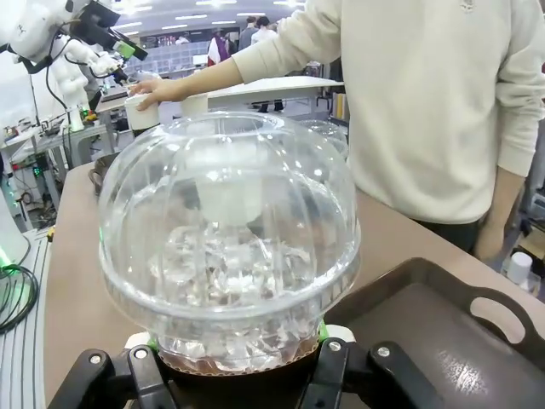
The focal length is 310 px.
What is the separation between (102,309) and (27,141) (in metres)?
2.68

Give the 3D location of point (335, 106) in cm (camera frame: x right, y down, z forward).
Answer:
(74.4, -124.6, 343.1)

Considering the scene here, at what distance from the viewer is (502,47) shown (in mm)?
337

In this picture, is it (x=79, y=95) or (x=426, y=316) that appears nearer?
(x=426, y=316)

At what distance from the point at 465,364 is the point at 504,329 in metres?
0.08

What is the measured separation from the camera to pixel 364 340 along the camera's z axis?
0.30m

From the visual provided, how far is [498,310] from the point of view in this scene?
0.30m

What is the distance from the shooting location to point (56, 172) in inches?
81.19

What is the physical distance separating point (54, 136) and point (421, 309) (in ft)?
8.36

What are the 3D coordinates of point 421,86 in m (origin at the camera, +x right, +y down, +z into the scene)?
(0.246, -0.210, 0.442)

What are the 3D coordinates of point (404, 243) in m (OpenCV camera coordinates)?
(0.204, 0.046, 0.445)

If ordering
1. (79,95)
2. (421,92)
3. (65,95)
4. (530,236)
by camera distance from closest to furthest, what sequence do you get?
1. (421,92)
2. (530,236)
3. (65,95)
4. (79,95)

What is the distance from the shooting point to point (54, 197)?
2.01 metres

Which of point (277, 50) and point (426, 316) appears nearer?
point (426, 316)

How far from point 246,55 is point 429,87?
420 mm

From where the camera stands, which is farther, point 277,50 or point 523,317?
point 277,50

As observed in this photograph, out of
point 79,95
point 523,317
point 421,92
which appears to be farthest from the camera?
point 79,95

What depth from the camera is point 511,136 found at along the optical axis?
42.4cm

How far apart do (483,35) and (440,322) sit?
422 millimetres

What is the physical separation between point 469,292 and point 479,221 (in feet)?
1.00

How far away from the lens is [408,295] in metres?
0.35

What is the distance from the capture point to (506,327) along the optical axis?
279mm

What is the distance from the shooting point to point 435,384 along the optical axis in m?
0.24
